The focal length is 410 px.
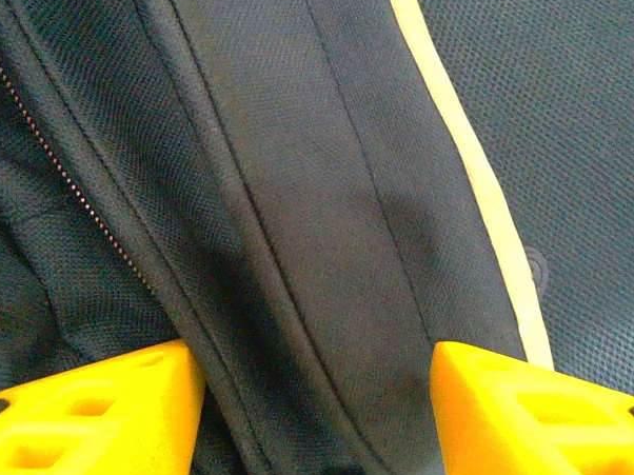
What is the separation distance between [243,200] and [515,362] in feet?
0.207

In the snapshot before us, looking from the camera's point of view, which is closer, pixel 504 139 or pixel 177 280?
pixel 177 280

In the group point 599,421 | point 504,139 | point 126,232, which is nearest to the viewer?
point 599,421

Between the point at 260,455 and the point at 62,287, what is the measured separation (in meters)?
0.058

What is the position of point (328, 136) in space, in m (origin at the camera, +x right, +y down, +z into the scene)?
(0.003, -0.025, 0.101)

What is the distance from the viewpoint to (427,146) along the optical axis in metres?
0.108

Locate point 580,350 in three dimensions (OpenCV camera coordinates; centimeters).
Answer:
(7.6, 3.3, 11.9)

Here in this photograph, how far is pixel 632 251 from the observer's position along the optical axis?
0.119 m

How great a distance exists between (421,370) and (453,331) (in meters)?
0.014

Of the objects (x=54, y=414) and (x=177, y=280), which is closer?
(x=54, y=414)

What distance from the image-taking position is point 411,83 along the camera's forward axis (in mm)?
108

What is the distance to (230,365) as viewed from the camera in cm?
8.9

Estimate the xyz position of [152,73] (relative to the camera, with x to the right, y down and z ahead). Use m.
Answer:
(-0.035, -0.035, 0.085)

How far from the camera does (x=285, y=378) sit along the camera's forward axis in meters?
0.097

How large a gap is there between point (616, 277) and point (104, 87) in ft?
0.467

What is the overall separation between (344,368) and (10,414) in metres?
0.064

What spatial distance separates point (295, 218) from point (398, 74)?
0.048 metres

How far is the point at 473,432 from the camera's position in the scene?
71 mm

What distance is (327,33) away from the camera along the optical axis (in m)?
0.102

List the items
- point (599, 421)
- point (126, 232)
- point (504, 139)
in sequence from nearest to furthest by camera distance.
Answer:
point (599, 421)
point (126, 232)
point (504, 139)

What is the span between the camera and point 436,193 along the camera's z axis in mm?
109

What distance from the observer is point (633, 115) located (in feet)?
0.391

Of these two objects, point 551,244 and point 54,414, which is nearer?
point 54,414
